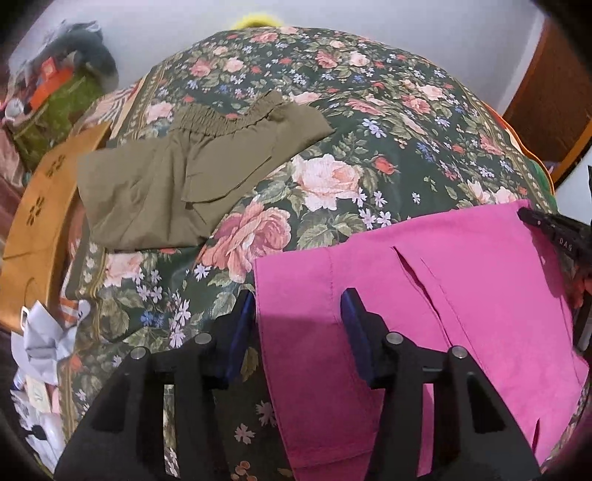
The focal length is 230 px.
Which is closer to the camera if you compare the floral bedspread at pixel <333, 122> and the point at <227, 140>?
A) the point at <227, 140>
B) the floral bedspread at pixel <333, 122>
B
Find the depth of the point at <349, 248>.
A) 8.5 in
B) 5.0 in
B
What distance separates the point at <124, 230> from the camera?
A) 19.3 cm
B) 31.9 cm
A
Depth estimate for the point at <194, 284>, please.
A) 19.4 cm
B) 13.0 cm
B
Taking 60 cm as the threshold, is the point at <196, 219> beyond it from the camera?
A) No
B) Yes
A
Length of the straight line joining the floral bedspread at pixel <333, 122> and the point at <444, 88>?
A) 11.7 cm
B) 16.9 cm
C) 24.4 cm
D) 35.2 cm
D
